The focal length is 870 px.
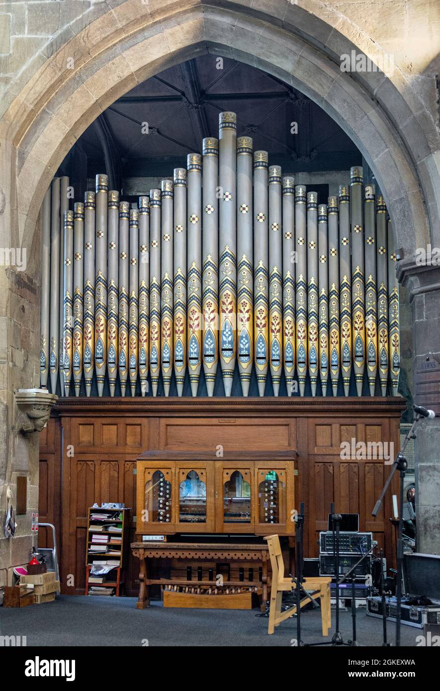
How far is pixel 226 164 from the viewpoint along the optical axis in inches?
454

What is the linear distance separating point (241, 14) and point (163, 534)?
620cm

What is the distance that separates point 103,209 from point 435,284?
500cm

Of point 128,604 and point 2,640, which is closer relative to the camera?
point 2,640

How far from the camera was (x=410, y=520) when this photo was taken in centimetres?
1095

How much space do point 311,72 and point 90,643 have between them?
649 cm

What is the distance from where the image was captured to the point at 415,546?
9773mm

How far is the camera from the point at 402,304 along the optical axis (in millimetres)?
11773

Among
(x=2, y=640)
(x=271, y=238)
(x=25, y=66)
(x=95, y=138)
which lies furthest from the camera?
(x=95, y=138)

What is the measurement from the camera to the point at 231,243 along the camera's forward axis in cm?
1136

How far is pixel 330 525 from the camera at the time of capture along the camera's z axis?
10.5m

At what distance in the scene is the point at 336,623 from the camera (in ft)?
26.3

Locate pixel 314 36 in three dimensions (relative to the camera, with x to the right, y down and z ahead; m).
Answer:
(1.05, -3.41, 9.58)

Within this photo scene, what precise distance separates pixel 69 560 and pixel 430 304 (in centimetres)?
590

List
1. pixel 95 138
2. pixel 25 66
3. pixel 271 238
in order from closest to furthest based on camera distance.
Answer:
pixel 25 66, pixel 271 238, pixel 95 138

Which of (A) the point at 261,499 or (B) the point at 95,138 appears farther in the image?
(B) the point at 95,138

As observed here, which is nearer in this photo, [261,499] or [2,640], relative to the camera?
[2,640]

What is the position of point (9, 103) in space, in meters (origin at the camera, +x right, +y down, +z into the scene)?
(-2.33, -2.68, 9.61)

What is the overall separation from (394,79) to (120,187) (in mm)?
6330

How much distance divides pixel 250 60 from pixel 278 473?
495 centimetres

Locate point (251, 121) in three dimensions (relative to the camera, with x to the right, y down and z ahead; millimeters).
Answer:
(511, -3605, 13938)

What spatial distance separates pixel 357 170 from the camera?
1171 cm

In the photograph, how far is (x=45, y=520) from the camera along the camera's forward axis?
11742 millimetres
